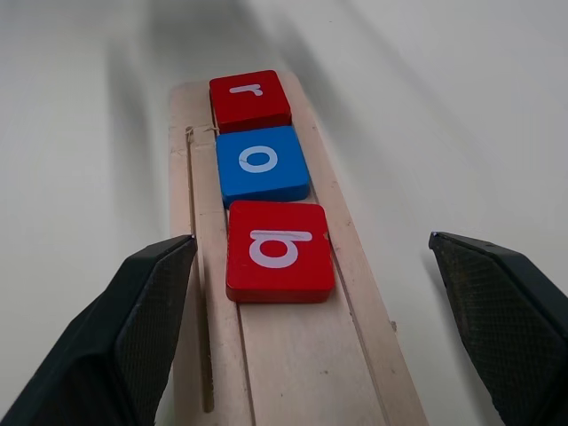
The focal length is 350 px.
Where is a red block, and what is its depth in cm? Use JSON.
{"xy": [249, 101], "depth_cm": 13.5}
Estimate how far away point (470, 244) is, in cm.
8.4
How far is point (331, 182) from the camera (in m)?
0.123
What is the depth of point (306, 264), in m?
0.096
